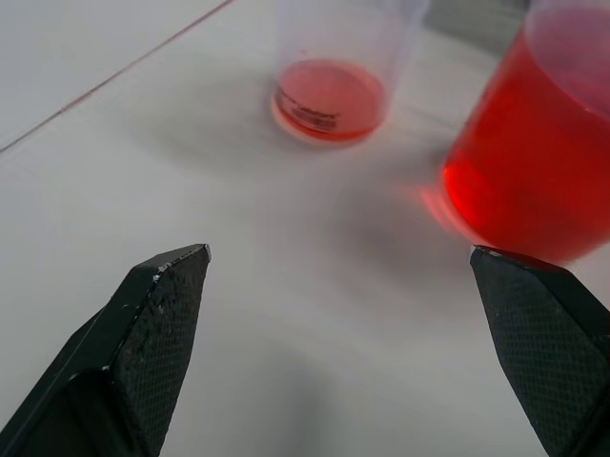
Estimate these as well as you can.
More than 0.32 m between the camera and the spot at column 58, row 133?

No

How far off is the spot at column 321, row 152 from whoever took this picture (metres)?

Roughly 0.198 m

What's the z-distance of the spot at column 425, row 215 from the camera (metres)?

Roughly 0.185 m

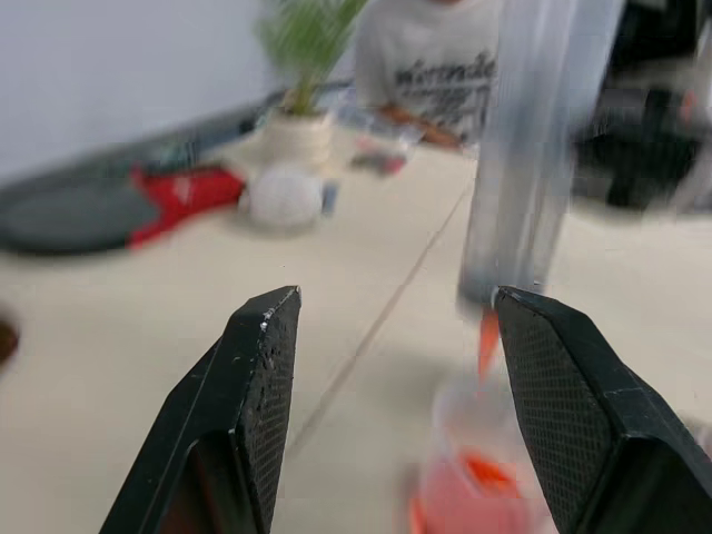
More than 0.1 m between the camera and the spot at column 22, row 358?

Yes

How far off is the spot at column 429, row 248 from whoever took this picture (metres)?

Roughly 0.502 m

What's the z-distance of the spot at column 530, row 438 from the camera (metres)?

Roughly 0.083 m

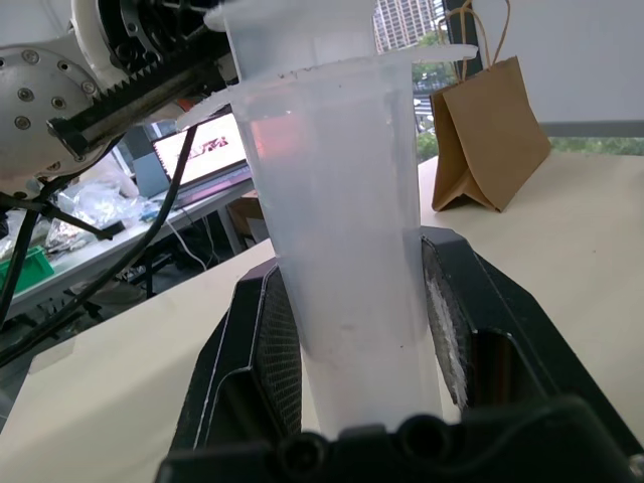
More than 0.1 m between the camera and the spot at column 263, row 319?

No

How far off is the spot at column 323, row 78 from whoever took this picture (metres)?

Roughly 0.072 m

What's the z-distance of the spot at column 336, row 52 from the camera (metres)?

Roughly 0.076 m

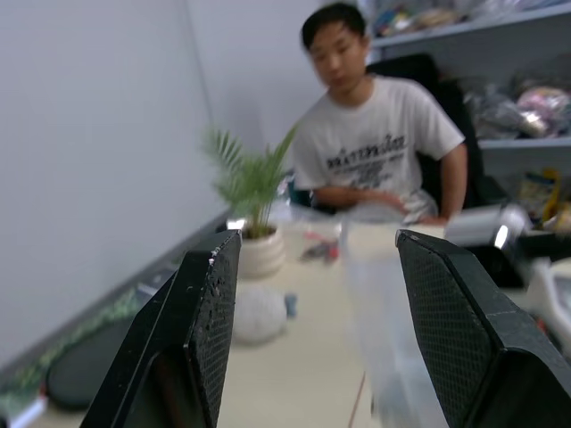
More than 0.59 m between the camera and the spot at column 316, row 42?

Yes

How far off is the spot at column 218, row 388 from whoever took this picture (metres)?

Roughly 0.075 m

What's the z-distance of the spot at column 527, row 275 from the camera (metres)?

Roughly 0.197 m

